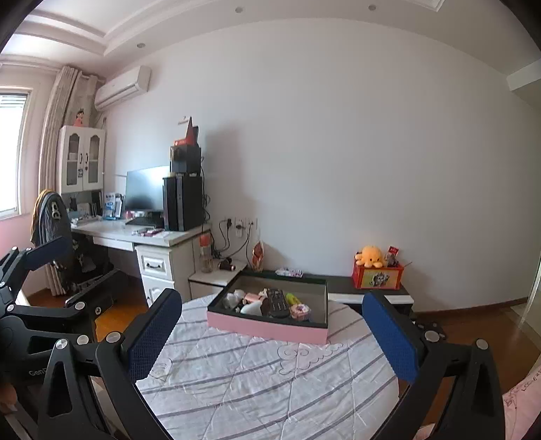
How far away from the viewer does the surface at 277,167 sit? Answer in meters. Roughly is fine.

1.51 meters.

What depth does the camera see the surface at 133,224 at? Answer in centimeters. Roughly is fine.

157 centimeters.

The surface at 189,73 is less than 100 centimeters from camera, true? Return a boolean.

False

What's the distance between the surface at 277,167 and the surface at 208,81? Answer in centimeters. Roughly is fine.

100 centimeters.

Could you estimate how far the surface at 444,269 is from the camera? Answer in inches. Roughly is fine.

52 inches.

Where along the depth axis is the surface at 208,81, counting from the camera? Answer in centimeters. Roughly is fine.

152 centimeters.

